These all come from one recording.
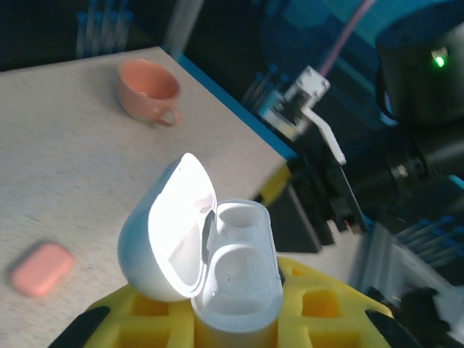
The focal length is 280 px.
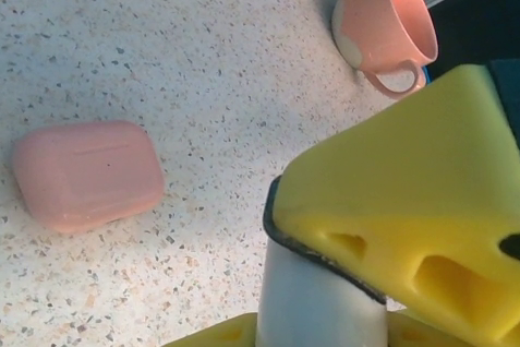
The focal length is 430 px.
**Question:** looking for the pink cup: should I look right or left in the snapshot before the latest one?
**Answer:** left

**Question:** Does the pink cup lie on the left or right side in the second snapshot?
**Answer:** right

